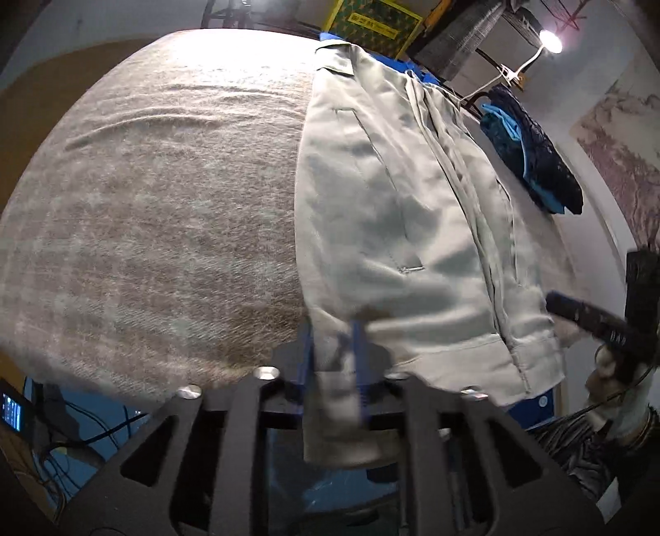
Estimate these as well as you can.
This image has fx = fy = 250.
> The pale beige jacket near 413,231 or the plaid blanket near 157,215, which one's closer? Answer in a sentence.
Between the pale beige jacket near 413,231 and the plaid blanket near 157,215, the nearer to the camera turns out to be the plaid blanket.
> From this vantage point, how far off is pixel 434,252, in cm? Answer in a sentence.
The distance from the camera to pixel 434,252 is 17.8 centimeters.
> Say how far pixel 358,291 is from the plaid blanket near 157,215. [cm] Answer in a sentence.
The straight-line distance between pixel 358,291 and the plaid blanket near 157,215 is 14.5 centimeters.
> Not the pixel distance, the real one: how far is the pale beige jacket near 413,231 from pixel 227,251, in cm? Answer in a sentence.
The actual distance between the pale beige jacket near 413,231 and pixel 227,251 is close to 13.0 centimeters.
> depth check: pixel 358,291 vs pixel 309,362, which is farther
Answer in a sentence.
When pixel 358,291 and pixel 309,362 are compared by camera distance, the farther is pixel 358,291.
> ok so pixel 432,158 and pixel 187,269, which one is further away from the camera in this shot
Answer in a sentence.
Given pixel 432,158 and pixel 187,269, the farther one from the lens is pixel 432,158.
> Estimate the real-world distance between pixel 434,252 and pixel 187,269. [cm] Answer in a sentence.
Measured in 3D, the distance from pixel 434,252 to pixel 187,269 is 16.9 centimeters.
> Work out how far pixel 432,158 is from pixel 309,362. [cm] Answer in a sentence.
A string stretched from pixel 432,158 to pixel 309,362 would measure 24.2 centimeters.
